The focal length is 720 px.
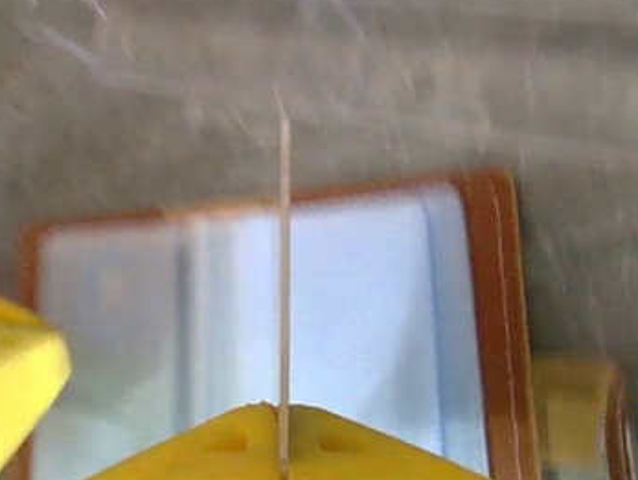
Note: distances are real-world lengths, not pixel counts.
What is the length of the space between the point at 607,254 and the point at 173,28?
140 millimetres

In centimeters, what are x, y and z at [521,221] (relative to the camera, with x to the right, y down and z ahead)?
(4.5, -0.4, 16.2)

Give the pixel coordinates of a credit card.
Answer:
(284, 254)

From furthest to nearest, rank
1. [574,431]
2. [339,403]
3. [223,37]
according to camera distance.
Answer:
[223,37], [339,403], [574,431]

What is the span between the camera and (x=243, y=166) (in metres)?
0.20

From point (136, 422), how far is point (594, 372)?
120mm

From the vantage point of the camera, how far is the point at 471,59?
16.9 cm

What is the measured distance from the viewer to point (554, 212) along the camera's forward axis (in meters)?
0.16

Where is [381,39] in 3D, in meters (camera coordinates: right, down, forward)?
(0.016, -0.051, 0.181)

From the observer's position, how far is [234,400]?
0.19 meters

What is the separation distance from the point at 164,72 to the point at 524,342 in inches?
5.18

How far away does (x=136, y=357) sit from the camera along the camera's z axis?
8.01 inches

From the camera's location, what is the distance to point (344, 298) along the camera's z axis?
0.572ft

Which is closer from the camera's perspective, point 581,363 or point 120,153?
point 581,363

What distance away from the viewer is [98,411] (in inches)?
8.21

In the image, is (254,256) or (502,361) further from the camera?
(254,256)

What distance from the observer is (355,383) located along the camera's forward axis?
0.17 m

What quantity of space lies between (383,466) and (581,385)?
0.296 ft
